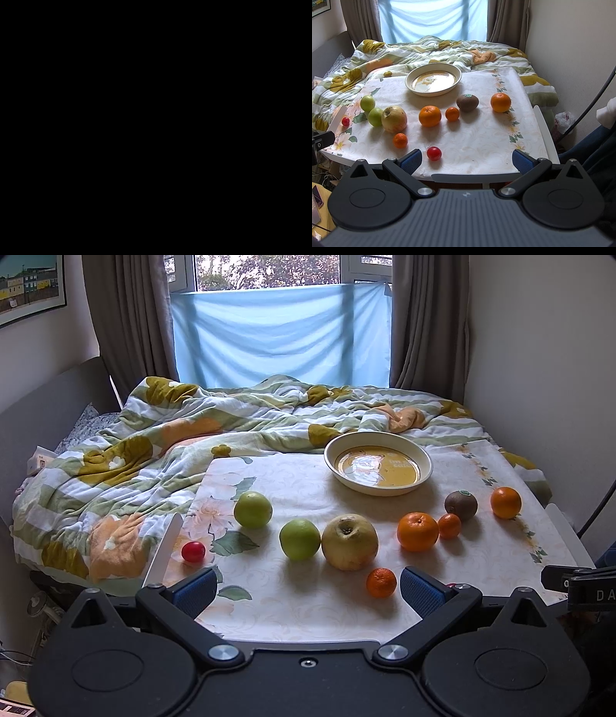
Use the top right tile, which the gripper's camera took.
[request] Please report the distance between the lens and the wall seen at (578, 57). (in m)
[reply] Depth: 0.578 m.
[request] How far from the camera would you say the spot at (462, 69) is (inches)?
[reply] It's 32.3 in away.
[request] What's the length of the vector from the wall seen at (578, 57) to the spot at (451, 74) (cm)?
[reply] It's about 74.5 cm.
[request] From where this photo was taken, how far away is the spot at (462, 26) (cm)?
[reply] 140.8 cm from the camera.
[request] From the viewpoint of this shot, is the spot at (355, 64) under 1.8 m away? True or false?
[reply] true
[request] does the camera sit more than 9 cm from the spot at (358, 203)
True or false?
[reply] false
